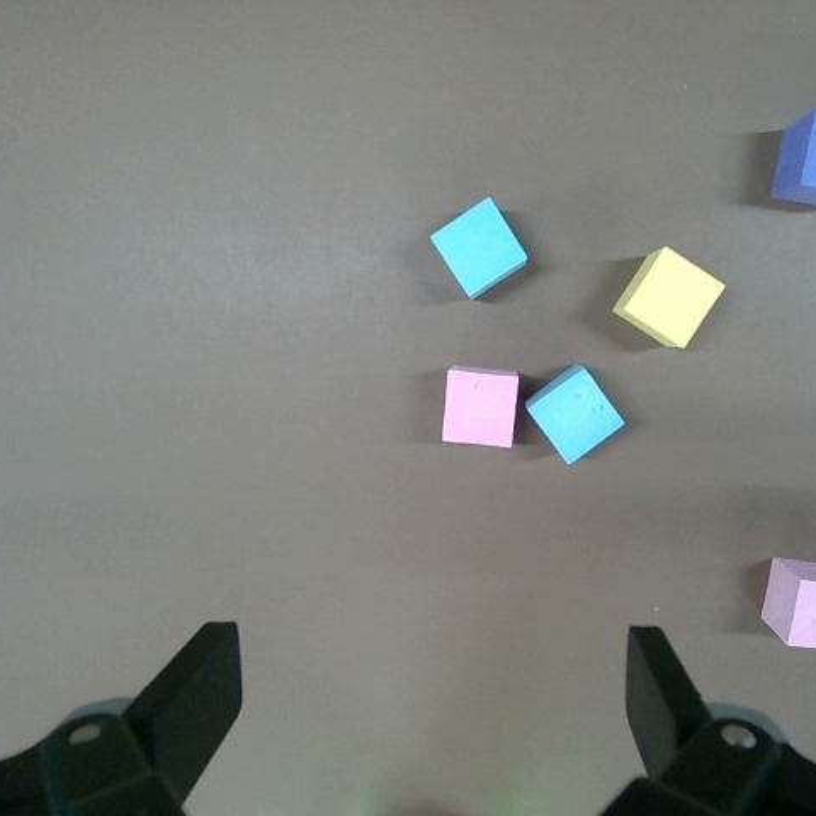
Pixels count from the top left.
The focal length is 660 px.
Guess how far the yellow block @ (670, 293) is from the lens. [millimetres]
541
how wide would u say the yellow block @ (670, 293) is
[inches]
2.6
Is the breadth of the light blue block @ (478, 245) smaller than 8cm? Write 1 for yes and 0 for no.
1
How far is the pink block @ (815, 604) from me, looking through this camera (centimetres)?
57.2
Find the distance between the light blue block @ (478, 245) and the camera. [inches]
21.5
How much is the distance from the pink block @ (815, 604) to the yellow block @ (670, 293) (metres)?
0.301
